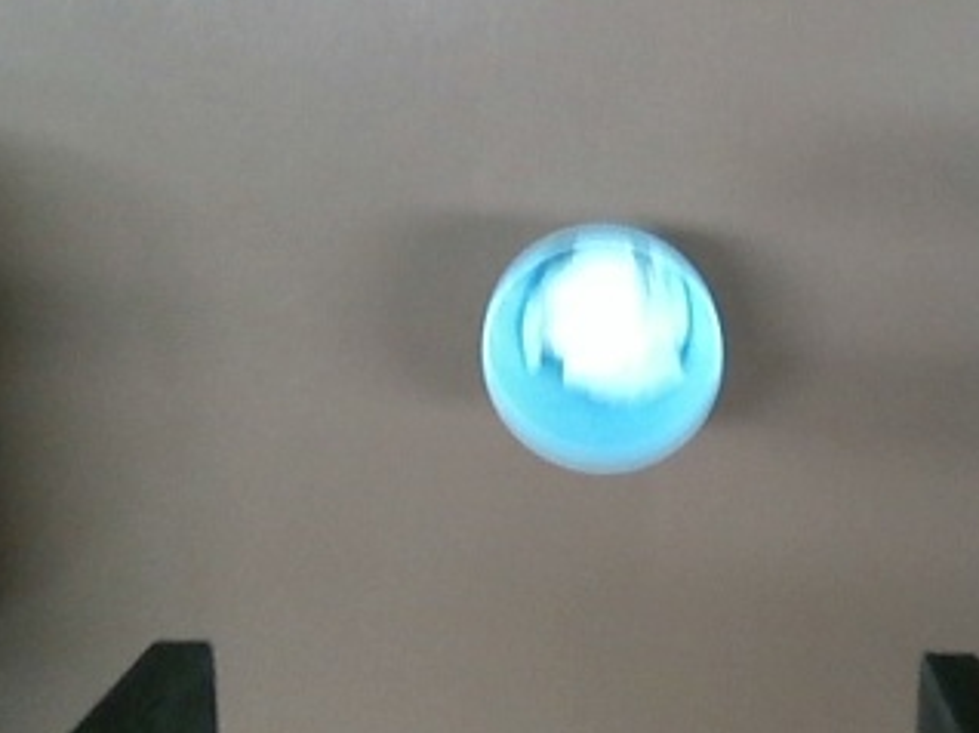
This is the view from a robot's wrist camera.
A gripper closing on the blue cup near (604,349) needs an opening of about 0.080m.
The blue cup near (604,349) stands 0.073m high.
